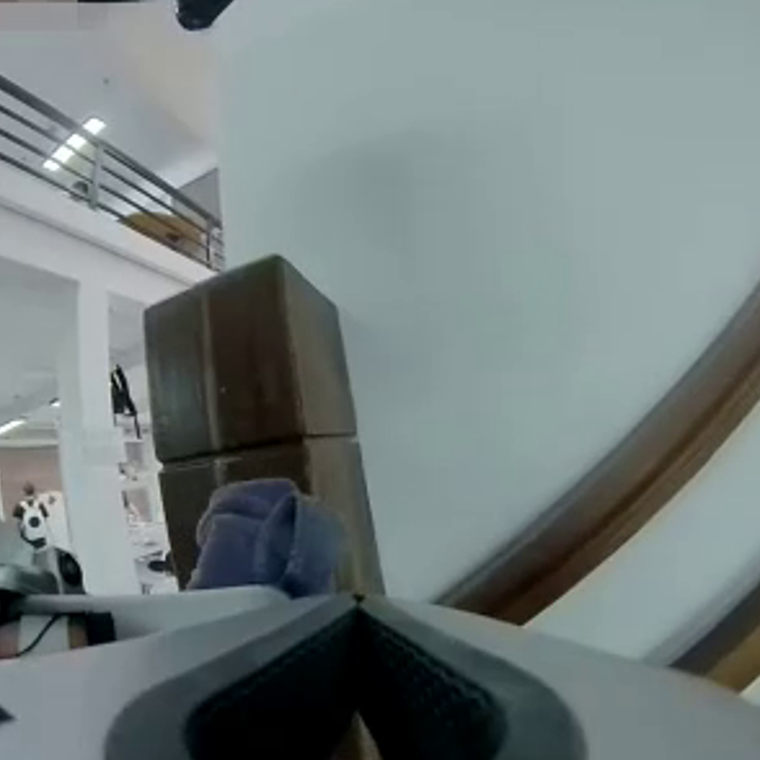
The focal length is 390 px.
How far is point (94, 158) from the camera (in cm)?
239.3
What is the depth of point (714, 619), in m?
0.292
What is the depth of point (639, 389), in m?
0.331
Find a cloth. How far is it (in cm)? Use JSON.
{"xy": [257, 533], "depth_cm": 16.3}
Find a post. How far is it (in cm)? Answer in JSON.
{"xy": [257, 391], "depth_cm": 29.5}
